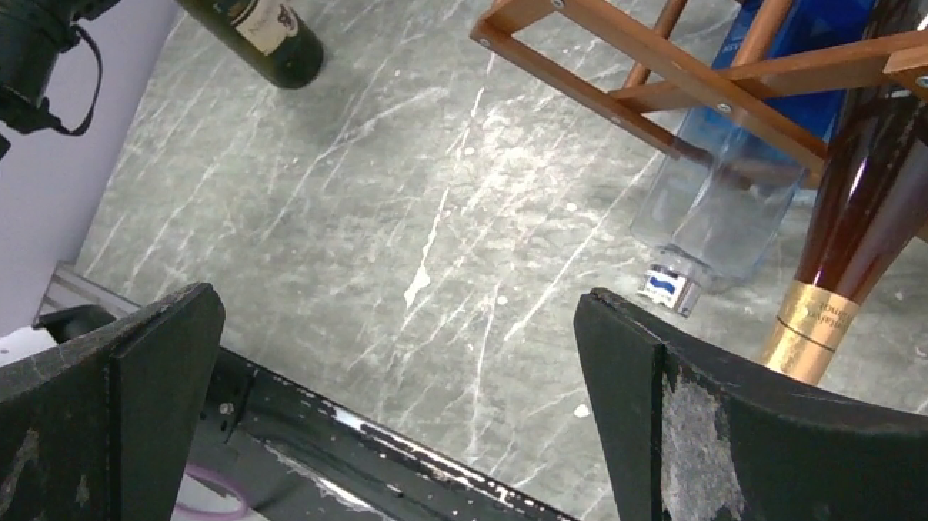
Input: Which vertical edge of the picture, left or right, is furthest from the gold foil?
Output: left
Input: Would cropping away the right half of the photo leave the gold foil in it?
Output: no
